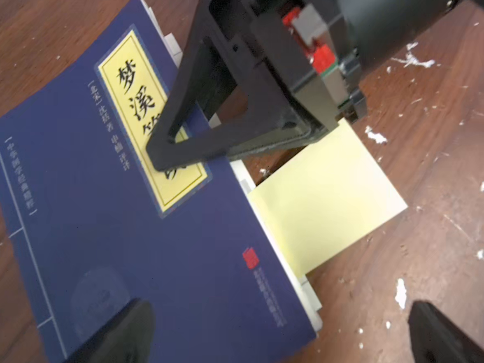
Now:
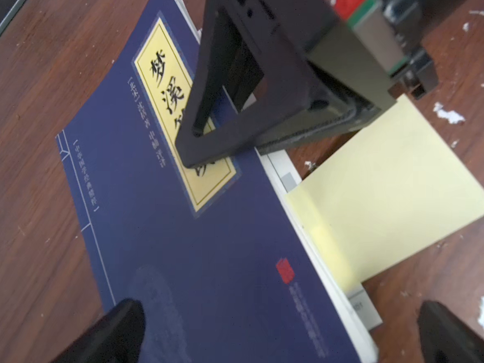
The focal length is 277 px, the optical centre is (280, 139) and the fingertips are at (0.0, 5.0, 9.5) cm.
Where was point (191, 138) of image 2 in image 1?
[165, 144]
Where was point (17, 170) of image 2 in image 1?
out of view
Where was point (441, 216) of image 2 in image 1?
[371, 216]
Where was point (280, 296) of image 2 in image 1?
[244, 280]
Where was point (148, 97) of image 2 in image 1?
[113, 102]
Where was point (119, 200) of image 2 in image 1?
[63, 201]
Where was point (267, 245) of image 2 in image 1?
[233, 239]
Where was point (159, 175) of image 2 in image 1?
[121, 177]
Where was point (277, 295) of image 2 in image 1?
[241, 280]
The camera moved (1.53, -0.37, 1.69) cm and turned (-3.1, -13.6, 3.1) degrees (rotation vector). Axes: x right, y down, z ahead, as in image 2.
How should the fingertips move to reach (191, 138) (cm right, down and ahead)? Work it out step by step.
Same point in image 1: (165, 144)
Lens distortion: small
Without the rotation = (165, 144) rotated by (3.1, 13.6, -3.1) degrees = (236, 133)
Shift in x = 236 - 191 = 45 px
Pixels from centre = 236 - 280 = -44 px
Depth = (focal length · move right - pixels from centre · move ahead) / shift = (277 · 1.53 - (-44) · 1.69) / 45 = (423.81 - (-74.36)) / 45 = 498.17 / 45 = 11.1 cm
Right of the camera = (x - centre x) · depth / focal length = (191 - 280) · 11.1 / 277 = -3.6 cm
Down from the camera = (y - centre y) · depth / focal length = (138 - 139) · 11.1 / 277 = 0.0 cm
Offset = (right, down, depth) - fingertips = (-3.6, 0.0, 11.1) - (0.0, 5.0, 9.5) = (-3.6, -5.0, 1.6) cm
Is that point where the fingertips would close? no
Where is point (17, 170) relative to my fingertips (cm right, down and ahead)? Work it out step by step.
Same point in image 1: out of view, so can't triangulate
Depth ≈ 20.5 cm
Right of the camera ≈ -19.6 cm
Down from the camera ≈ 2.1 cm
Offset = (right, down, depth) - fingertips = (-19.6, 2.1, 20.5) - (0.0, 5.0, 9.5) = (-19.6, -2.9, 11.0) cm
Is that point where the fingertips would close? no
